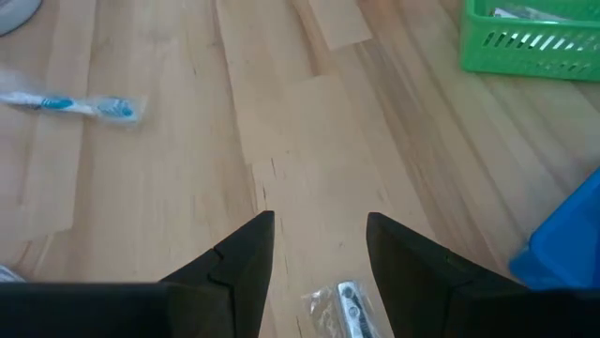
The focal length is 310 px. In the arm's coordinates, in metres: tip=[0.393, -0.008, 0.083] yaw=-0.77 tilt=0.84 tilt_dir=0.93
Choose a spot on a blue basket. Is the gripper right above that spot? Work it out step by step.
Blue basket: pixel (557, 263)
Spot straight below the gripper: (336, 266)
Error right in the picture ~ 0.095 m
Error up in the picture ~ -0.010 m
Picture right, in the arm's axes = (cos(yaw), sin(yaw)) = (cos(-0.77), sin(-0.77)) = (0.718, -0.696)
Picture up, in the arm's axes = (-sin(yaw), cos(yaw)) = (0.696, 0.718)
Move = error right * picture right + error up * picture up = 0.095 * (0.718, -0.696) + (-0.010) * (0.696, 0.718) = (0.061, -0.073) m
New position = tip + move = (0.393, -0.008) + (0.061, -0.073) = (0.454, -0.081) m
Length of the move = sqrt(0.061**2 + (-0.073)**2) = 0.095 m
Lined up (within 0.02 m)? 0.095 >= 0.02, so no
